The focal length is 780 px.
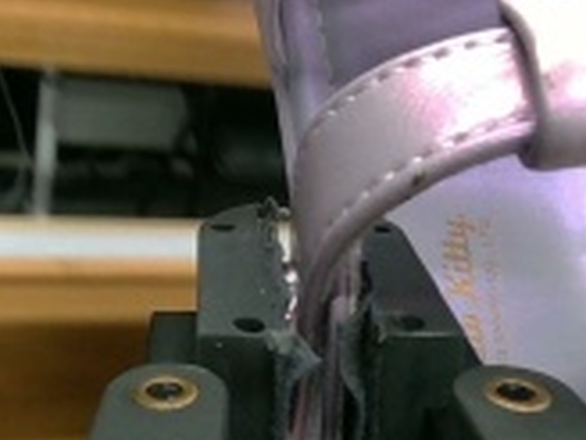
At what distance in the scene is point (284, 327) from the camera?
8.6 cm

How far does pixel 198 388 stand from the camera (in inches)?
2.93

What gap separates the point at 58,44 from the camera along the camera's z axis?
0.557 ft

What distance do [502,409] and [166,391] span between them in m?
0.032

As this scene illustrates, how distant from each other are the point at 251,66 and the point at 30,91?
1.630 meters

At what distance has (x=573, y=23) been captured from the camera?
0.080m

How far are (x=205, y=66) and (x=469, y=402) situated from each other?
0.128m

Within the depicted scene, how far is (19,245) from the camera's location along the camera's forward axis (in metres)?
0.453

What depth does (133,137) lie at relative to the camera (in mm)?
1703

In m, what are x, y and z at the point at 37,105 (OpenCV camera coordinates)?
(-0.574, -0.256, 1.703)

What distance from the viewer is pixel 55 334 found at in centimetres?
37.5

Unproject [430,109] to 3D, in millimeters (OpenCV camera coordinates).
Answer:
(14, -11, 79)

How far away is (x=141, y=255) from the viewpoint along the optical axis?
0.472 m

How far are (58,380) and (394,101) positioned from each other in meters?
0.300

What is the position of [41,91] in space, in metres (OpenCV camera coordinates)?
(-0.542, -0.276, 1.633)

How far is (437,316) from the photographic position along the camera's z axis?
0.279ft
